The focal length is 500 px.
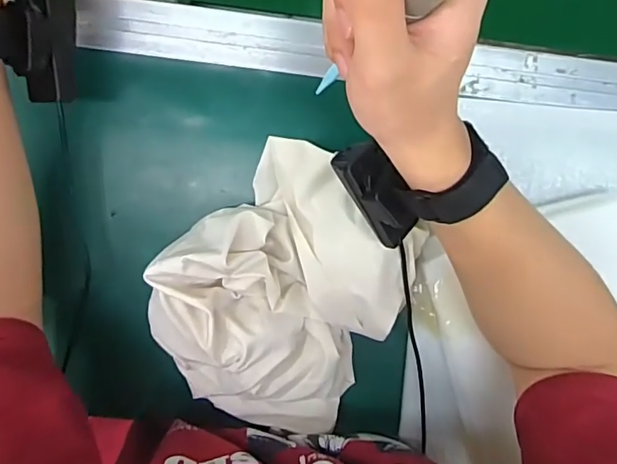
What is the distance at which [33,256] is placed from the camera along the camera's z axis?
348 millimetres

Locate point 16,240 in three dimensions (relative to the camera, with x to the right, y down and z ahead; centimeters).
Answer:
(-19.4, 0.6, 33.4)

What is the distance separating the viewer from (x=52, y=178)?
40.0 centimetres

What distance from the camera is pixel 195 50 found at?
0.383 meters

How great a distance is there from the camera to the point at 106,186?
40.2cm

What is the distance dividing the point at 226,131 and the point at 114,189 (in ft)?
0.336

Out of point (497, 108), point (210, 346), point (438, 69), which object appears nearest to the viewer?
point (438, 69)

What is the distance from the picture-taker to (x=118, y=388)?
1.418 ft

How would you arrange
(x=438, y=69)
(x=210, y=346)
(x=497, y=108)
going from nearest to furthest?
(x=438, y=69), (x=210, y=346), (x=497, y=108)

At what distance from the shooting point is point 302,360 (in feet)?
1.293

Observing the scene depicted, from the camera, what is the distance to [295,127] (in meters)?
0.394

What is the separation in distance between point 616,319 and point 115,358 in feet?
1.274

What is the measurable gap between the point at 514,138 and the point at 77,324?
0.378 m

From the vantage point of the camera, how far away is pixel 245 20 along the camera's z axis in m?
0.392

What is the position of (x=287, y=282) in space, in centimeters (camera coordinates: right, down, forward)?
(-1.6, 3.9, 39.0)

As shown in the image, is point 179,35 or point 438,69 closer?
point 438,69

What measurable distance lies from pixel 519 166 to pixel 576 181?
0.163 ft

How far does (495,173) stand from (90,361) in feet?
1.132

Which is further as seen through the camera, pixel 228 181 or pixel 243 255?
pixel 228 181

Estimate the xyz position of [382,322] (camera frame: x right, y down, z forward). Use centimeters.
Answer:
(5.6, 6.8, 38.0)

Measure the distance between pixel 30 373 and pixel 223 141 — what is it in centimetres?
20.9

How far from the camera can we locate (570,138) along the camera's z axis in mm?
405

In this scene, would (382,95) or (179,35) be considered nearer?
(382,95)
